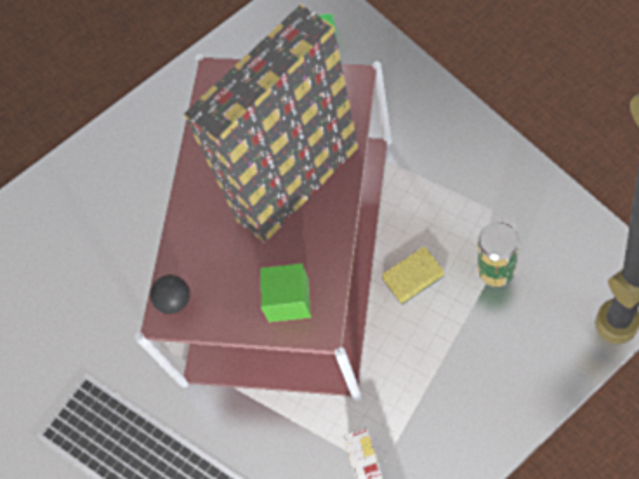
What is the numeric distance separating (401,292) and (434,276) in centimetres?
6.2

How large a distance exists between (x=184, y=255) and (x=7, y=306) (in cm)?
45.0

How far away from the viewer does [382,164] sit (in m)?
1.705

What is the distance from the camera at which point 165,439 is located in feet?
5.065

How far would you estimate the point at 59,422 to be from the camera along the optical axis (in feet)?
5.190

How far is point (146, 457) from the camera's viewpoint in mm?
1539

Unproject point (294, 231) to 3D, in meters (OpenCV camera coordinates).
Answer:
(-0.036, -0.011, 1.419)

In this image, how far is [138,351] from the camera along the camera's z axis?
163.4cm

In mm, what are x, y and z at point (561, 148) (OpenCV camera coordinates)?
(657, -247, 2536)

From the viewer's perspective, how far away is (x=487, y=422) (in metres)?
1.497

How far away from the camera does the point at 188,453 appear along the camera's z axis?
152.9 cm

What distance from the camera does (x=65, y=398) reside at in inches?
63.65

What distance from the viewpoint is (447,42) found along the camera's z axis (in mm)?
2730

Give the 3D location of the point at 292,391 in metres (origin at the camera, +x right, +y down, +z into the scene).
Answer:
(-0.043, 0.249, 1.559)
